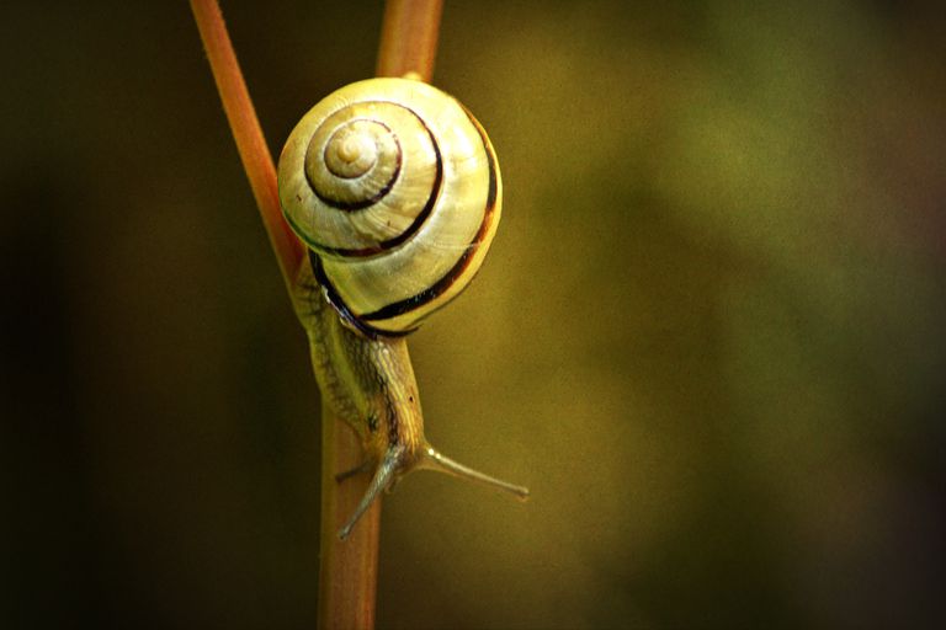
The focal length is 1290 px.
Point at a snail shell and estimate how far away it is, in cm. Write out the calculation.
Position in the image: (392, 199)
Edges: (380, 79), (402, 332)
Apparent span = √((402 − 380)² + (332 − 79)²) = 254 px
Actual span ≈ 2.1 cm
Distance from the camera = focal length × actual span / apparent span = 1290 × 2.1 / 254 = 10.7 cm
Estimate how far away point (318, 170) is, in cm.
10.4
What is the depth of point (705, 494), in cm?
15.4
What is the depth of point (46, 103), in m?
0.13
